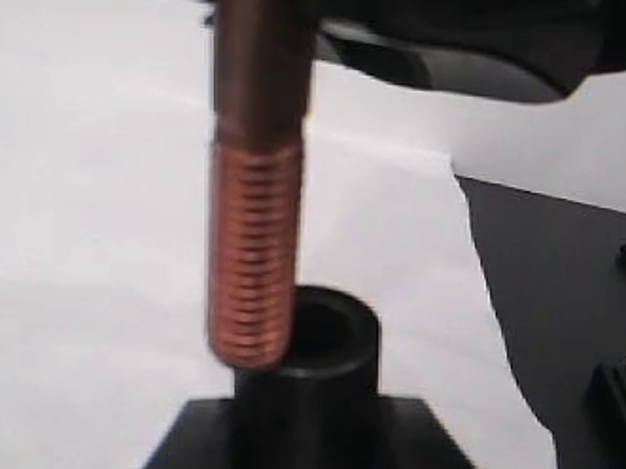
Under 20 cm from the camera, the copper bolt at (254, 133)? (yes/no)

yes

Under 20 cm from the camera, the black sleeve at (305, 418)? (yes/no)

yes

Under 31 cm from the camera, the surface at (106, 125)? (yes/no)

no

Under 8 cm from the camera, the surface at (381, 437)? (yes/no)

no

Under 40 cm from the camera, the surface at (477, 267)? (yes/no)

no

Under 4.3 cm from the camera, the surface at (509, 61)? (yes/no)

no

